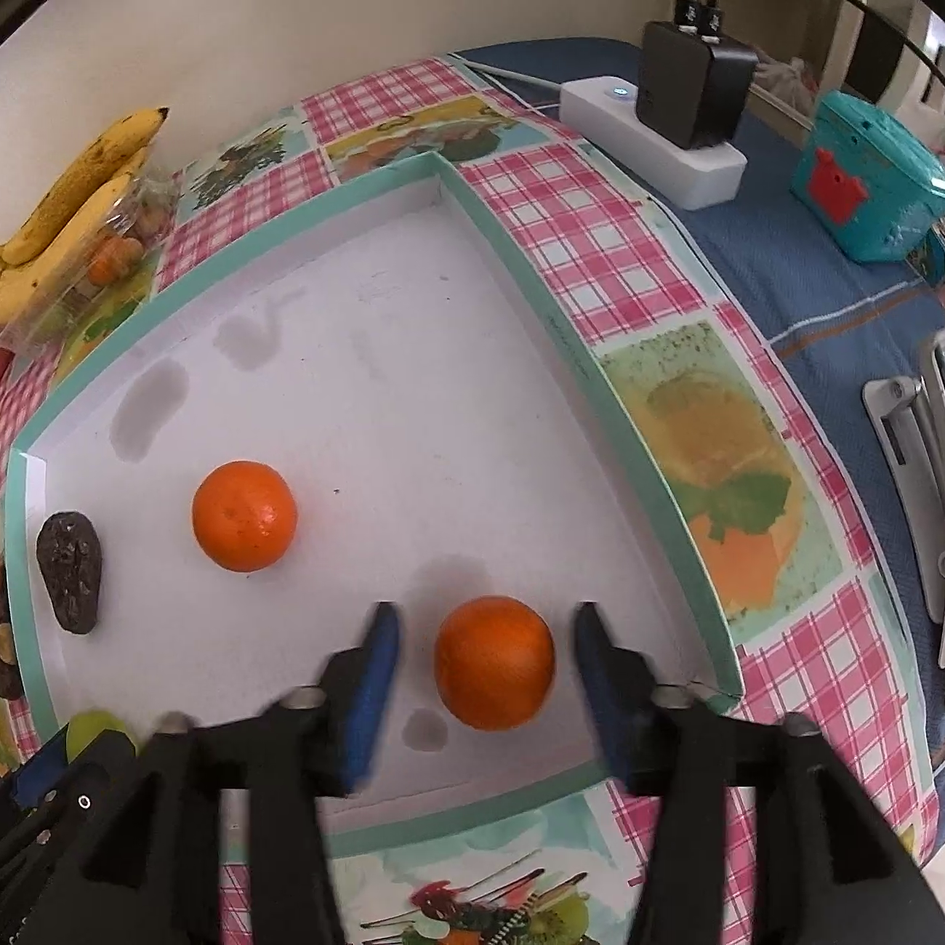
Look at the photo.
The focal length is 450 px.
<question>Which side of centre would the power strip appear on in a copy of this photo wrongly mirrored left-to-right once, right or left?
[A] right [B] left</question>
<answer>B</answer>
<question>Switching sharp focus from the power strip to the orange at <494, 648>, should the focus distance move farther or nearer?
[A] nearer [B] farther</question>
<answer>A</answer>
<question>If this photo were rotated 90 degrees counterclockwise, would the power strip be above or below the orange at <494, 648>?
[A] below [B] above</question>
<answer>B</answer>
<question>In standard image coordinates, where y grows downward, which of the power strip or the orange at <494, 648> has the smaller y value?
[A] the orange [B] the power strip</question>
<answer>B</answer>
